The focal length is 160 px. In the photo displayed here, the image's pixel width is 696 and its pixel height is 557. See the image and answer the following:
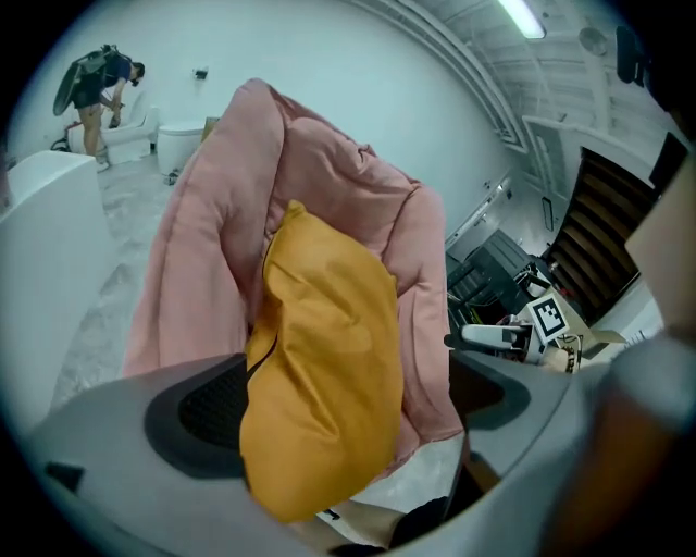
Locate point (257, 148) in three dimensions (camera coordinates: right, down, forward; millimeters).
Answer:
(-153, -209, 205)

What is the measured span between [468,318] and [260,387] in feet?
5.062

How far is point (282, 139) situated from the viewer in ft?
0.825

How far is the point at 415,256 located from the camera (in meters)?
0.460

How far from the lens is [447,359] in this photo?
349 mm

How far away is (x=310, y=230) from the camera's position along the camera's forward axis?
0.949 feet

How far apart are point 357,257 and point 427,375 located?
326 millimetres

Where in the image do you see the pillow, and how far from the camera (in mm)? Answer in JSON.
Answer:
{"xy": [321, 369], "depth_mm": 194}

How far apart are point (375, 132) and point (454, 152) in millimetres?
1191

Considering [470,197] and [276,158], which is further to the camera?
[470,197]

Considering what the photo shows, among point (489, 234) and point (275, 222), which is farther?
point (489, 234)

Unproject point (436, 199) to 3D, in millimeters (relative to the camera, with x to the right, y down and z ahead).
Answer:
(280, -253, 475)

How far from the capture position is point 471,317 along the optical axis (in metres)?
1.227

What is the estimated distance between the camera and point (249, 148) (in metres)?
0.193

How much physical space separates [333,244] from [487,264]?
1136mm

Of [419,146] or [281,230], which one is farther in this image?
[419,146]

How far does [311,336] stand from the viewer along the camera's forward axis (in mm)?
198

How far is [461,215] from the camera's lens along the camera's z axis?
8.413ft
